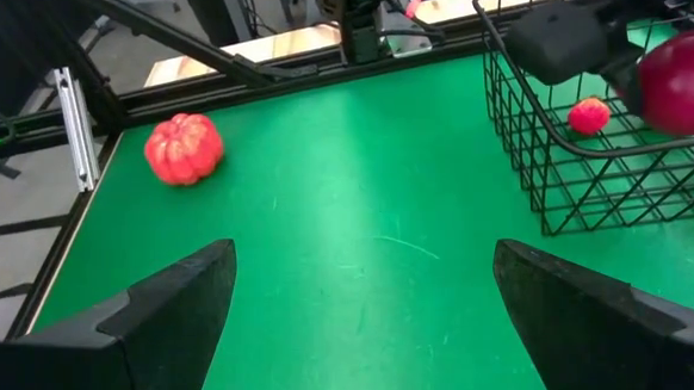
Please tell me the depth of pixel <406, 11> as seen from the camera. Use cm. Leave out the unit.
51.2
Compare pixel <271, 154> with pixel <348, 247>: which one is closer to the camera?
pixel <348, 247>
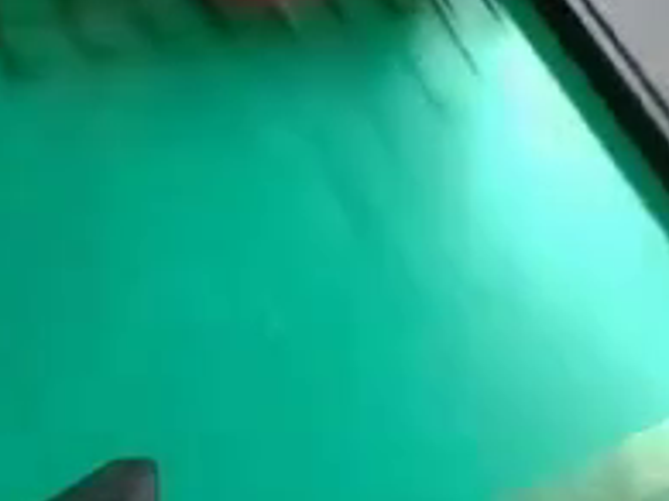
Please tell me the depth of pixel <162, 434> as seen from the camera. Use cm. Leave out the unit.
34.5
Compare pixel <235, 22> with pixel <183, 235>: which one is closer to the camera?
pixel <183, 235>
